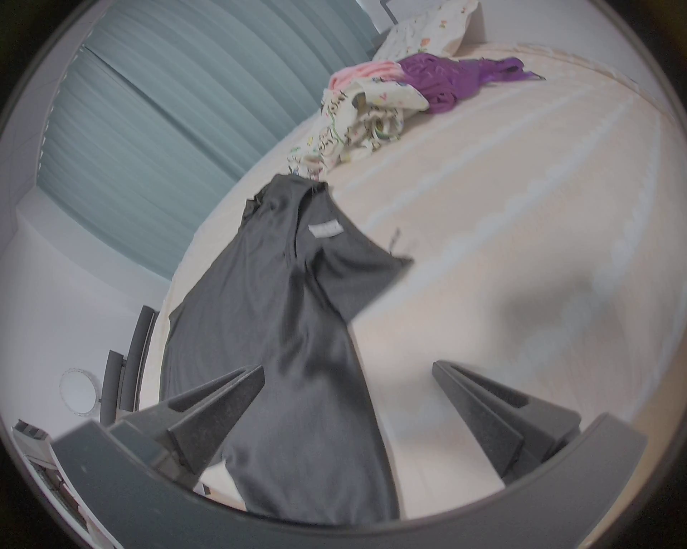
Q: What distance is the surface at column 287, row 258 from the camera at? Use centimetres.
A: Roughly 20.4 cm from the viewpoint.
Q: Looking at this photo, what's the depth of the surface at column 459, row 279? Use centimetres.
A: 10.0 cm from the camera.
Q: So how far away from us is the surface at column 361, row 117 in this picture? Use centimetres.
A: The surface at column 361, row 117 sits about 19.4 cm away.
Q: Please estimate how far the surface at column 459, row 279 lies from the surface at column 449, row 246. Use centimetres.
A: Around 2.5 cm, point to point.
